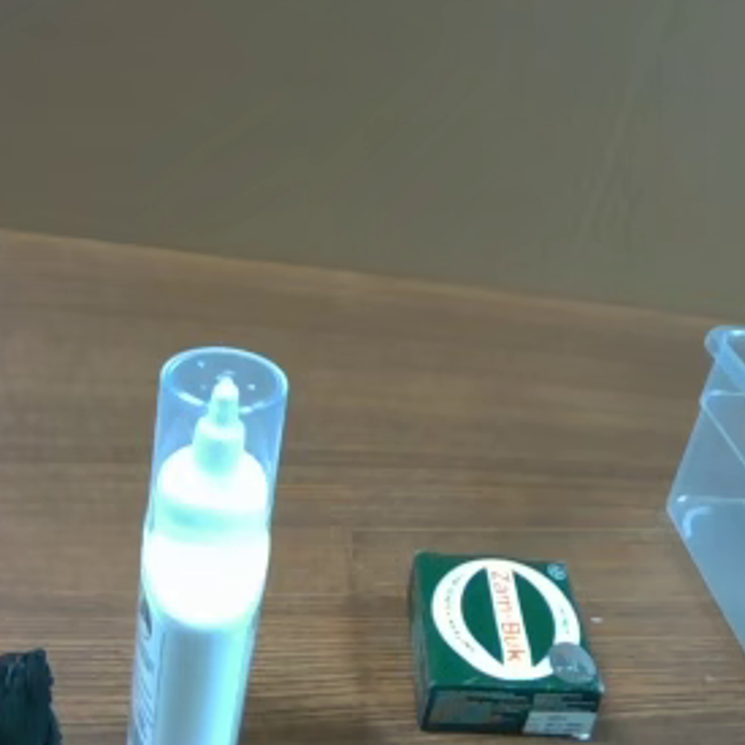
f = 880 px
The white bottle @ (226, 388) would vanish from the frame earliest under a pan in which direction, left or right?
Right
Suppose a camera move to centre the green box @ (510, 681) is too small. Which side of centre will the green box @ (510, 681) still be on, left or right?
Right
